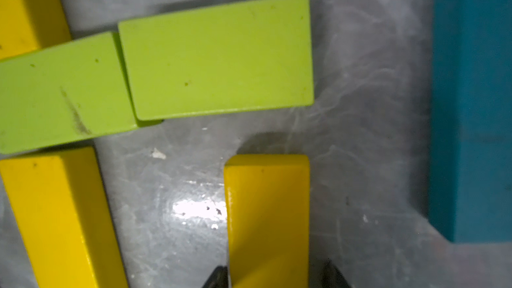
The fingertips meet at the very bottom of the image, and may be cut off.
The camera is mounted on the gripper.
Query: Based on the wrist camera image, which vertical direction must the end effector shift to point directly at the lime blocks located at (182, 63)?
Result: up
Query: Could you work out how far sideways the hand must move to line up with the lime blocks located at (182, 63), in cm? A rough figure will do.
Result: left 3cm
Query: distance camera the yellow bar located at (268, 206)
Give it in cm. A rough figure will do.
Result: approximately 8cm
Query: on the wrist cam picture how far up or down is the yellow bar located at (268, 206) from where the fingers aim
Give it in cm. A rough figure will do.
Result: up 4cm
